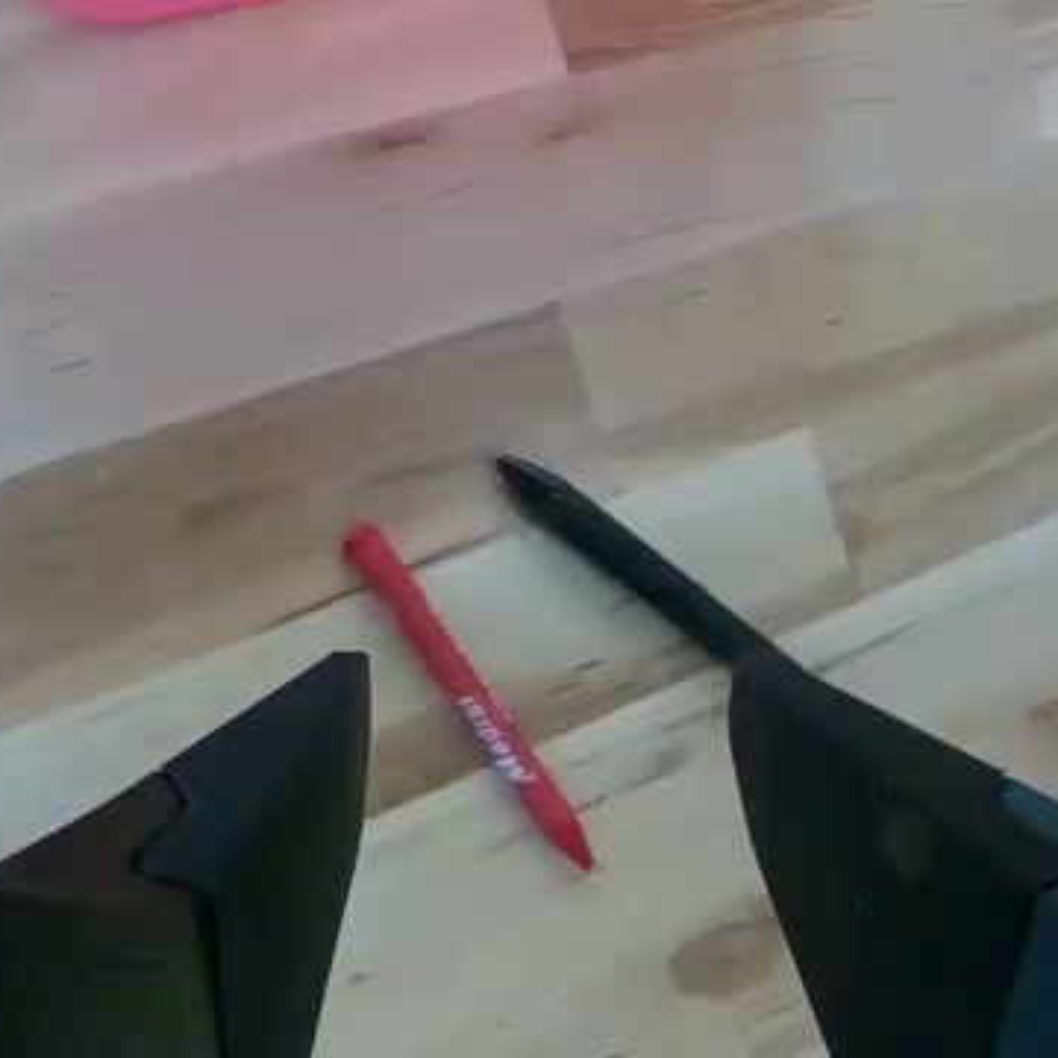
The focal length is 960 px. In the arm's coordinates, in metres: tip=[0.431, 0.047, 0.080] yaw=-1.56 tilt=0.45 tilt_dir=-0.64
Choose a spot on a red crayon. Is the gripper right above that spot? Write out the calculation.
Red crayon: at (371, 556)
Spot straight below the gripper: (413, 634)
Error right in the picture ≈ -0.008 m
Error up in the picture ≈ 0.015 m
Picture right, in the arm's axes = (cos(yaw), sin(yaw)) = (cos(-1.56), sin(-1.56)) = (0.011, -1.000)
Picture up, in the arm's axes = (-sin(yaw), cos(yaw)) = (1.000, 0.011)
Move = error right × picture right + error up × picture up = -0.008 × (0.011, -1.000) + 0.015 × (1.000, 0.011) = (0.015, 0.008) m
Target = tip + move = (0.431, 0.047) + (0.015, 0.008) = (0.446, 0.055) m
Length of the move = √(0.015² + 0.008²) = 0.017 m
Lined up (within 0.02 m)? 0.017 < 0.02, so yes
